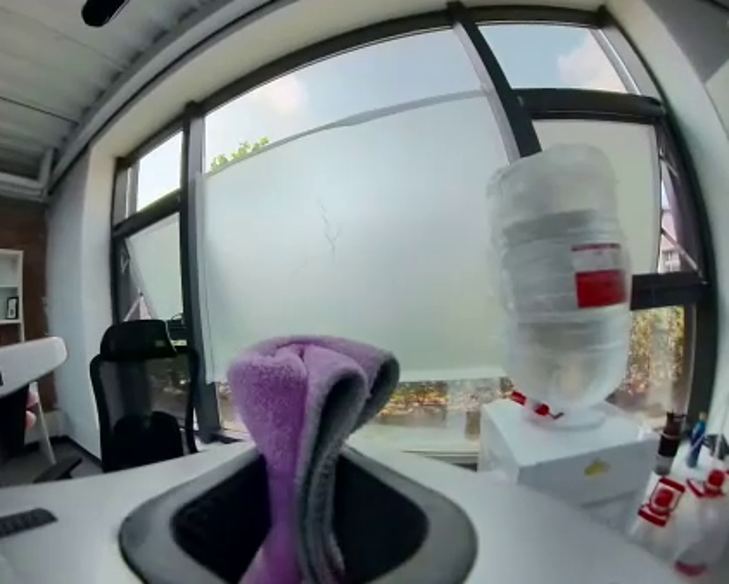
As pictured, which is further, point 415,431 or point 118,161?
point 118,161

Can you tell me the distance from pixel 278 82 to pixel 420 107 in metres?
0.820

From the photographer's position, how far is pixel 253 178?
4.063 ft

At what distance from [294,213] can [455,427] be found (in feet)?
3.958

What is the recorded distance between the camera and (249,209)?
1.238m

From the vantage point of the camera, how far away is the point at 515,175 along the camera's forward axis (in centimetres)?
41.1

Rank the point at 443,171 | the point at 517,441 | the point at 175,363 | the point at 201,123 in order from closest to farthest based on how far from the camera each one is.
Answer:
the point at 517,441 → the point at 175,363 → the point at 443,171 → the point at 201,123

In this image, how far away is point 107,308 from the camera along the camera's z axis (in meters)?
1.318

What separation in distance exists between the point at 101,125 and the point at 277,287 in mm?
1920

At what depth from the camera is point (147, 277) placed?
143.3cm

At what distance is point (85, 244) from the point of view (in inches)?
46.65

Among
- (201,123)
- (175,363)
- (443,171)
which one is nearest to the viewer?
(175,363)

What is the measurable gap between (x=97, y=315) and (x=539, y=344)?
91.01 inches

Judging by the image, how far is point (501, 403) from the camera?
572 mm

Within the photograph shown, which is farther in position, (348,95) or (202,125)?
(202,125)

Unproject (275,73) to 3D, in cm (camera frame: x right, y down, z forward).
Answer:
(-43.6, -127.9, 121.5)

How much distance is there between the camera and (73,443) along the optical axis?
1.165 meters

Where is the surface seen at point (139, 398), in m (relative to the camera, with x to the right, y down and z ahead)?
(-0.903, 0.433, 0.753)

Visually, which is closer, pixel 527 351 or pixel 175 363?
pixel 527 351

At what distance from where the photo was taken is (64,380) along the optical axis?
1191 millimetres

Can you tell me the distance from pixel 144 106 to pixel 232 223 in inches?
43.46

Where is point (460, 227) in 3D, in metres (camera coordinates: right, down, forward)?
(0.384, -0.256, 1.041)

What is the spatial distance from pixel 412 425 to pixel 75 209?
106.22 inches
